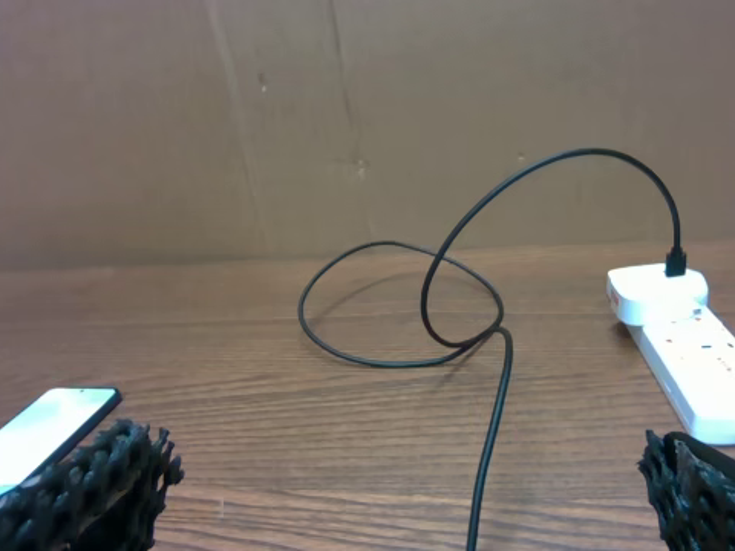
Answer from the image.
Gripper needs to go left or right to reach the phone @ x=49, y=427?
left

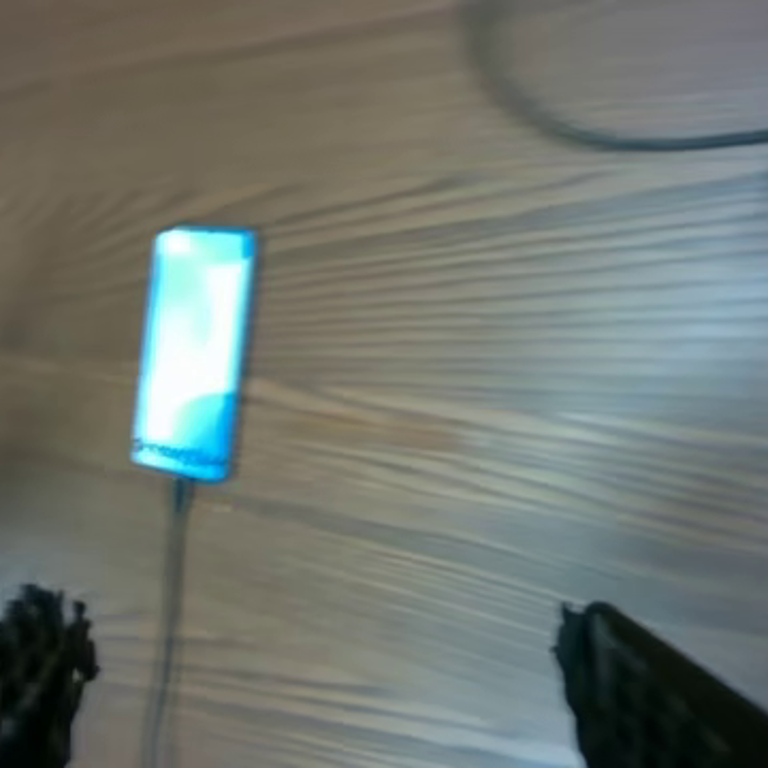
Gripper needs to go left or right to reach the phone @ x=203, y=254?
left

